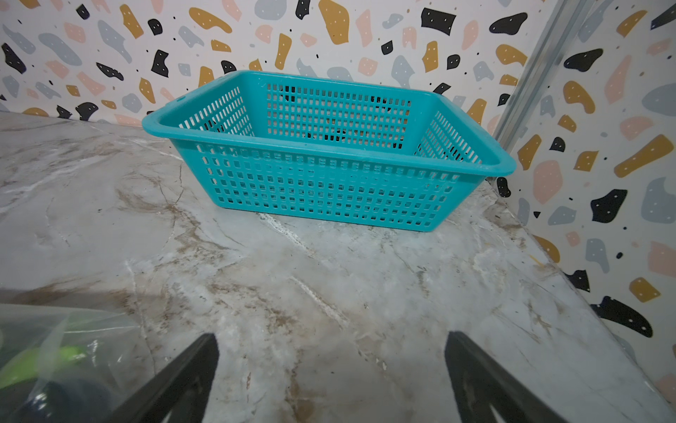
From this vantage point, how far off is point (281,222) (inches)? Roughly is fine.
11
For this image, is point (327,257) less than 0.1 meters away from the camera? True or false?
false
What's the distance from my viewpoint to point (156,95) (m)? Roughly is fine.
0.46
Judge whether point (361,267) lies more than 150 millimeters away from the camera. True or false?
true
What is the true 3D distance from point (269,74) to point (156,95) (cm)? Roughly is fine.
24
